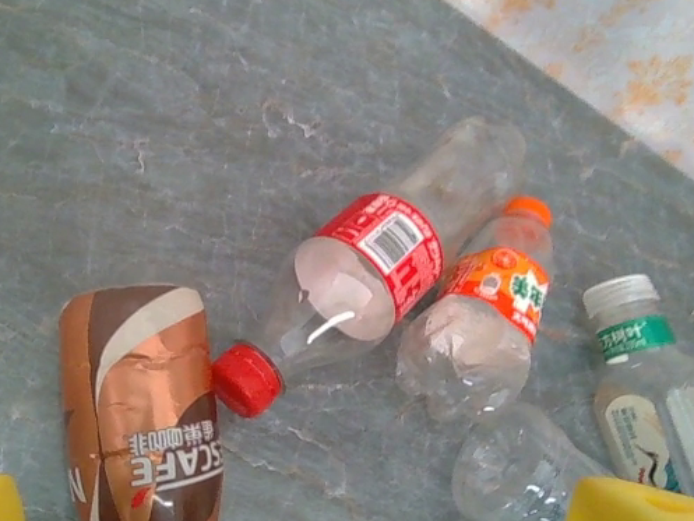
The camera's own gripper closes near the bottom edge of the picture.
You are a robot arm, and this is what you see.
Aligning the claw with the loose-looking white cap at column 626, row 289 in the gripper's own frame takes 0.21 metres right and 0.07 metres down.
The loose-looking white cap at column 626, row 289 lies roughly 0.33 metres from the fingertips.
